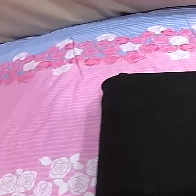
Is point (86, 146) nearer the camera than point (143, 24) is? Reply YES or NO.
YES

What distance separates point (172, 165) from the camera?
Depth: 16 centimeters.

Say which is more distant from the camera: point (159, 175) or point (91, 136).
Point (91, 136) is the more distant one.

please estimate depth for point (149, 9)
It's about 48 centimeters away.

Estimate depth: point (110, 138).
Estimated at 19 centimeters.

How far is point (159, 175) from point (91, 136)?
About 10 centimeters apart.

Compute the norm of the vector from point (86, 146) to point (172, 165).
Estimated: 10 centimeters.

